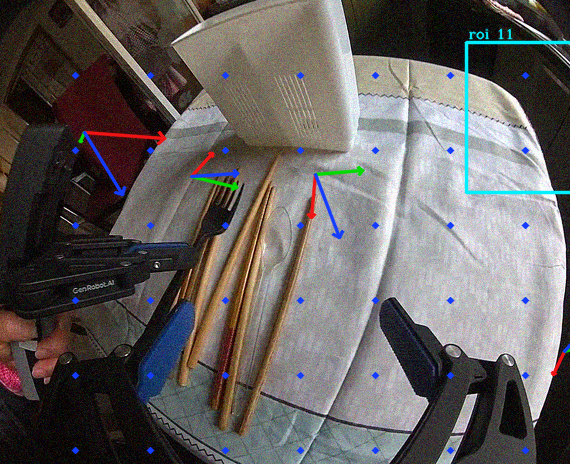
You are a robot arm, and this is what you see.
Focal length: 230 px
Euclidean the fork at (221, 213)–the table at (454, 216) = 212 mm
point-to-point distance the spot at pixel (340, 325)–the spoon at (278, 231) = 98 mm
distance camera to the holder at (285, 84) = 161 mm
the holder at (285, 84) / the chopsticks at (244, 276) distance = 166 mm
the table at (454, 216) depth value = 162 mm
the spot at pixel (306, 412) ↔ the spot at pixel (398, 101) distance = 340 mm
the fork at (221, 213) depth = 211 mm
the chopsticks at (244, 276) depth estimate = 198 mm
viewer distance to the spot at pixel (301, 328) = 170 mm
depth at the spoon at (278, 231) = 210 mm
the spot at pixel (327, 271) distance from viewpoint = 182 mm
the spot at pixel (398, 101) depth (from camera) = 232 mm
